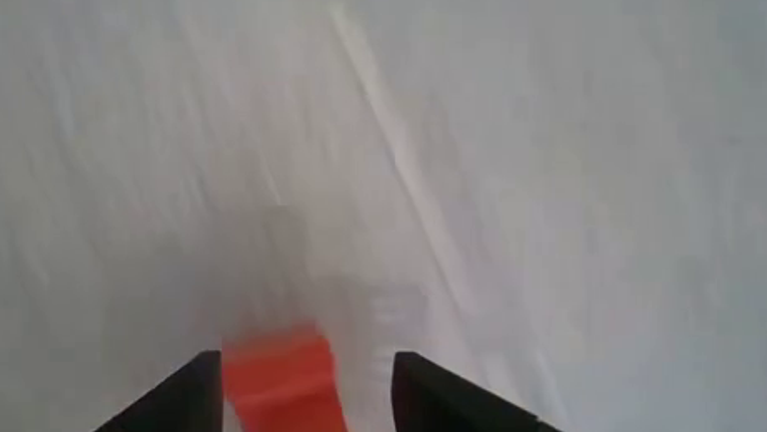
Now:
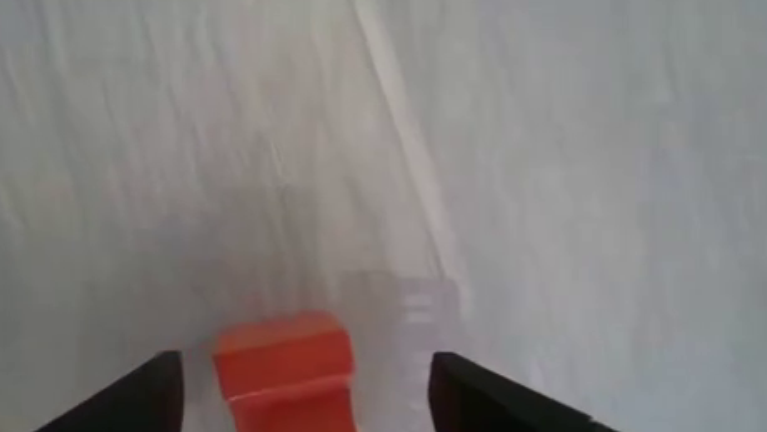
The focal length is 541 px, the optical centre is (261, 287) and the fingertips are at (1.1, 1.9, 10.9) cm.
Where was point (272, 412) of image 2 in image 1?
[271, 412]
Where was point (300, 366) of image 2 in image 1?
[292, 369]
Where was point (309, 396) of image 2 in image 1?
[301, 395]
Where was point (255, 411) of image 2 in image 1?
[257, 412]
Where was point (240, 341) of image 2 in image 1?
[238, 351]
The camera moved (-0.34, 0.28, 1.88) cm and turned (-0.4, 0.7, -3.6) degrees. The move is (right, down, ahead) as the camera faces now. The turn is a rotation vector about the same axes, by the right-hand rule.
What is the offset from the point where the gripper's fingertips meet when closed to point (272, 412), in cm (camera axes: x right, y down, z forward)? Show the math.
Same point in image 1: (271, 412)
Lens distortion: small
Corrected for the turn = (271, 412) rotated by (0.4, -0.7, 3.6) degrees = (257, 408)
Shift in x = 257 - 272 = -15 px
Pixels from centre = 257 - 261 = -4 px
Depth = (focal length · move right - pixels from centre · move ahead) / shift = (541 · (-0.34) - (-4) · 1.88) / (-15) = (-183.94 - (-7.52)) / (-15) = -176.42 / (-15) = 11.8 cm
Right of the camera = (x - centre x) · depth / focal length = (272 - 261) · 11.8 / 541 = 0.2 cm
Down from the camera = (y - centre y) · depth / focal length = (412 - 287) · 11.8 / 541 = 2.7 cm
From the fingertips = (right, down, depth) - fingertips = (0.2, 2.7, 11.8) - (1.1, 1.9, 10.9) = (-0.9, 0.8, 0.9) cm
Would closing now pinch that exact spot? maybe
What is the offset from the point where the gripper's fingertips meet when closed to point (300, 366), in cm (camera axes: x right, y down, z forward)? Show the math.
Same point in image 1: (292, 369)
Lens distortion: small
Corrected for the turn = (292, 369) rotated by (0.4, -0.7, 3.6) degrees = (280, 367)
Shift in x = 280 - 300 = -20 px
Pixels from centre = 280 - 261 = 19 px
Depth = (focal length · move right - pixels from centre · move ahead) / shift = (541 · (-0.34) - 19 · 1.88) / (-20) = (-183.94 - 35.72) / (-20) = -219.66 / (-20) = 11.0 cm
Right of the camera = (x - centre x) · depth / focal length = (300 - 261) · 11.0 / 541 = 0.8 cm
Down from the camera = (y - centre y) · depth / focal length = (366 - 287) · 11.0 / 541 = 1.6 cm
From the fingertips = (right, down, depth) - fingertips = (0.8, 1.6, 11.0) - (1.1, 1.9, 10.9) = (-0.3, -0.3, 0.1) cm
Would closing now pinch that exact spot? yes
